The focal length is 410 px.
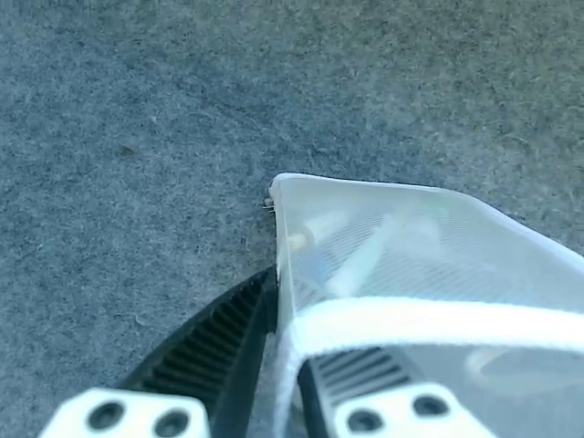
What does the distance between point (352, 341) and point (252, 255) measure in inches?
7.12

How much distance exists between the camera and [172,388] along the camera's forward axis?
0.275 feet

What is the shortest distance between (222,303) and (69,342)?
19.5 centimetres

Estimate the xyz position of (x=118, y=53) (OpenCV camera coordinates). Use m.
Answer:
(-0.119, -0.114, 0.284)

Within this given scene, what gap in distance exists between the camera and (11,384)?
25.8 cm

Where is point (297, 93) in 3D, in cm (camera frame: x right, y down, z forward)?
(0.3, -8.7, 28.3)

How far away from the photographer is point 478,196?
10.92 inches

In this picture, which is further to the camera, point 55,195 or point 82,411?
point 55,195

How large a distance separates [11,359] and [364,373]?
26.3 cm

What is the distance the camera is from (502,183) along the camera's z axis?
279 millimetres

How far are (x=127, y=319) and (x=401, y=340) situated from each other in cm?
21.5

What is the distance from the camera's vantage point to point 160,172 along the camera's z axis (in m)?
0.28

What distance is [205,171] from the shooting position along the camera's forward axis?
27.6 centimetres

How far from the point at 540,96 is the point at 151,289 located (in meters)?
0.29

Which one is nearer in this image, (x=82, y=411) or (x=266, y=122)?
(x=82, y=411)

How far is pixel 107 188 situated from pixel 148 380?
0.22 metres

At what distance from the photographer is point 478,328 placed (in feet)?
0.35

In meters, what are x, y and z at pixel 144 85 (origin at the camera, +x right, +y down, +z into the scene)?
(-0.100, -0.092, 0.281)

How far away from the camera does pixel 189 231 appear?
0.27 m

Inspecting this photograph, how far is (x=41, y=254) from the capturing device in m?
0.27
